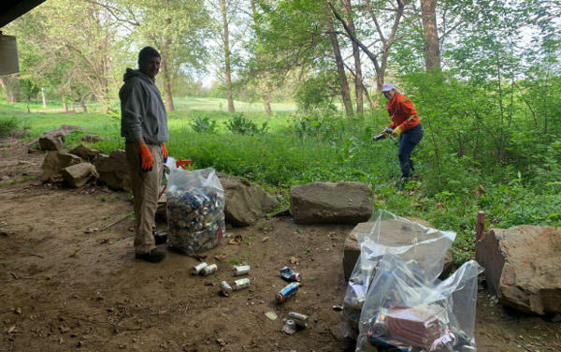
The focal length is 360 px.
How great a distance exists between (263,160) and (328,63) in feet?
26.7

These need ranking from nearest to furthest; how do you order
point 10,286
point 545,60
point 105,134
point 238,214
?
point 10,286
point 238,214
point 545,60
point 105,134

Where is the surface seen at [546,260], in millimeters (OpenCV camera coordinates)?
(2094, 666, 2795)

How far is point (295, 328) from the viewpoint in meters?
2.74

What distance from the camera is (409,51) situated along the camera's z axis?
22.7 ft

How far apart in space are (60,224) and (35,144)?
6848 mm

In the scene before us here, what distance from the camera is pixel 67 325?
2744mm

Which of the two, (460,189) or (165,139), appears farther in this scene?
(460,189)

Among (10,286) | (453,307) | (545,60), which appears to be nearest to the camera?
(453,307)

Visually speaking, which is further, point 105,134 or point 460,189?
point 105,134

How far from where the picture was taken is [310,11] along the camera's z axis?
38.2ft

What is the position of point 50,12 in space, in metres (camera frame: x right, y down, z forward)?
(-14.15, -10.02, 21.80)

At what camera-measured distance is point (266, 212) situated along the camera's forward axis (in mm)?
5105

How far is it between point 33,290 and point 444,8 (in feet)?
38.3

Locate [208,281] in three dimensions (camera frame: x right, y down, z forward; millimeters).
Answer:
(-691, 1017, 3432)

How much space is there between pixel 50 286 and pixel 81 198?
9.65 feet

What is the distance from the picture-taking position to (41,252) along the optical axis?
4.06 metres

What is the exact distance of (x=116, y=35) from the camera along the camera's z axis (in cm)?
2298

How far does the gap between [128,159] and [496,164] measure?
580cm

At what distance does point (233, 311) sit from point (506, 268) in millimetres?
2201

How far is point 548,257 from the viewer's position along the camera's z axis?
2816mm

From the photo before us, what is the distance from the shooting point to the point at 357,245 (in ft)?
10.5

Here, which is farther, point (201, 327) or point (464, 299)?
point (201, 327)
